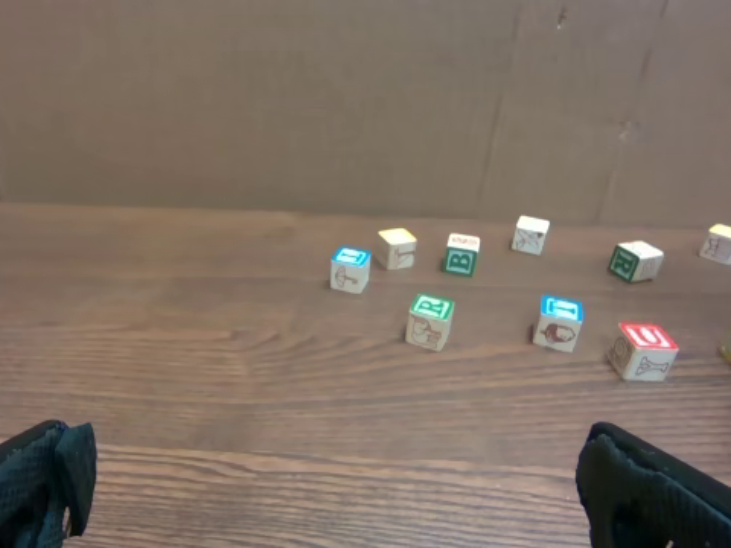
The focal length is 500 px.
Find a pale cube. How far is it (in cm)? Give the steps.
Location: (643, 350)
Opposite edges: (641, 379), (645, 324)
Apparent size = sqrt((645 - 641)^2 + (379 - 324)^2) = 55 px
Actual size ≈ 4.0 cm
Depth = focal length * actual size / apparent size = 500 * 4.0 / 55 = 36.4 cm
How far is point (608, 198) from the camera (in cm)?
60.0
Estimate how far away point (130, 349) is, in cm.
38.5
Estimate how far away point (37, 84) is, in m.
0.614
